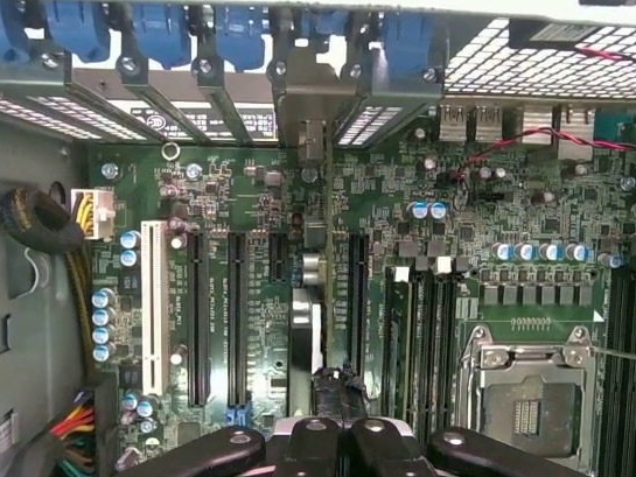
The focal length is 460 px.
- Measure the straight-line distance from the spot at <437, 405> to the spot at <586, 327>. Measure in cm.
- 9.2 cm
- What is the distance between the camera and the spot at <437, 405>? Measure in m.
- 0.244 m
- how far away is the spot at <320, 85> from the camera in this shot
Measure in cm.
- 12.6 cm
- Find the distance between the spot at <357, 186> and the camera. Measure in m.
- 0.238 m
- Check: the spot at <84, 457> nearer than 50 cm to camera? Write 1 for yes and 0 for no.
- 1
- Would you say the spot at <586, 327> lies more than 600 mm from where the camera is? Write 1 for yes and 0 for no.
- 0
